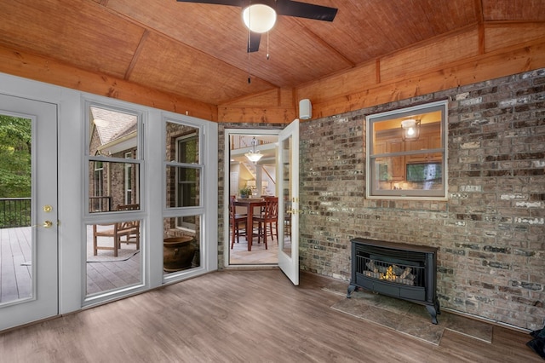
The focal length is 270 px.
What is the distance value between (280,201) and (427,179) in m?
2.06

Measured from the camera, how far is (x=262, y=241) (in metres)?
6.66

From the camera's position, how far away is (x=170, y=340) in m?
2.36

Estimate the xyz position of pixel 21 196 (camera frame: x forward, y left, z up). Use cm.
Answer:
(263, 244, -14)

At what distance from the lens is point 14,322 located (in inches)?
99.5

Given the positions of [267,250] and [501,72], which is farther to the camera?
[267,250]

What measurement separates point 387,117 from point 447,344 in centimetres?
247

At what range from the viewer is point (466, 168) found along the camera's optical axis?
8.98 ft

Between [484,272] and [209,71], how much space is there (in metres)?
3.75

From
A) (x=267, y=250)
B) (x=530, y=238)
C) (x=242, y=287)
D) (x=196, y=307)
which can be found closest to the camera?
(x=530, y=238)

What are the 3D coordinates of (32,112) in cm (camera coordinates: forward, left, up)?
(266, 235, 67)

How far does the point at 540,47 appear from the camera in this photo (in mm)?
2398

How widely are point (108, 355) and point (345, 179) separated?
3.10m

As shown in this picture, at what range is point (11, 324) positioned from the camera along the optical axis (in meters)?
2.51

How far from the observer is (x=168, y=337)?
7.90ft

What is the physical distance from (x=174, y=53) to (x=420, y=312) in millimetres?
3868

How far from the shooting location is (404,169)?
332 cm

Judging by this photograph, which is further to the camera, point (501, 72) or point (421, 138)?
point (421, 138)

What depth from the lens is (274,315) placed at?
279cm

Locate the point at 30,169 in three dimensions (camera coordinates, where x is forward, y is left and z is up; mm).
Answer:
(2660, 2379, 121)

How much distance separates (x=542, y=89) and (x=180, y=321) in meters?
3.95

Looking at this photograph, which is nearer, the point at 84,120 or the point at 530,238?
the point at 530,238

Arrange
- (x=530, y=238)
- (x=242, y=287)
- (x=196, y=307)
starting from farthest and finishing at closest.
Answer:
(x=242, y=287), (x=196, y=307), (x=530, y=238)
